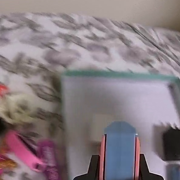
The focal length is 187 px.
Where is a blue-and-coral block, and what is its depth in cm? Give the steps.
Location: (120, 155)
Edge pixels: (99, 156), (139, 157)
Size in the image = sqrt((139 - 99)**2 + (157 - 156)**2) = 40 px
Physical size ~ 2.2 cm
Depth = focal length * physical size / size in the image = 187 * 2.2 / 40 = 10.3 cm
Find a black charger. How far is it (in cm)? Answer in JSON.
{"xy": [173, 143], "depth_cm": 28.0}
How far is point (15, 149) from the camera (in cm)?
19.1
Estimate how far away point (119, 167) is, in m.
0.10
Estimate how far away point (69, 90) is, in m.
0.30
